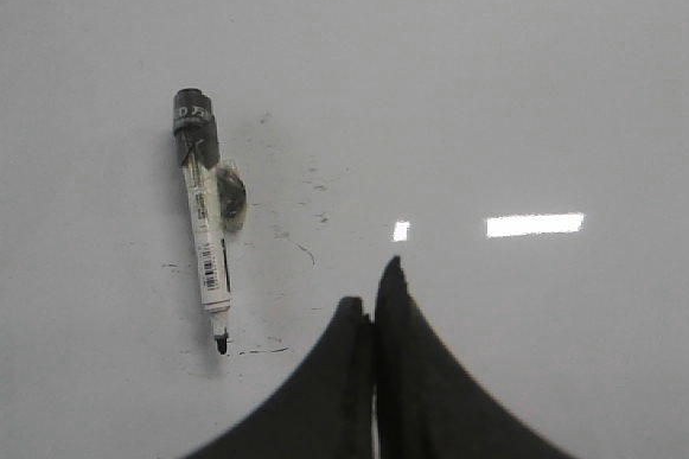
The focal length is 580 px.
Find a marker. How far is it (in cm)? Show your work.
Location: (195, 129)
Edges: (188, 89), (227, 326)
Apparent size = sqrt((227 - 188)^2 + (326 - 89)^2) = 240 px
Physical size: about 12.4 cm
Distance from the camera = focal length * physical size / apparent size = 580 * 12.4 / 240 = 30.0 cm
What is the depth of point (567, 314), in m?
0.33
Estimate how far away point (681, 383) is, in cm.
32.2
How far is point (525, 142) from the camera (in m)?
0.34
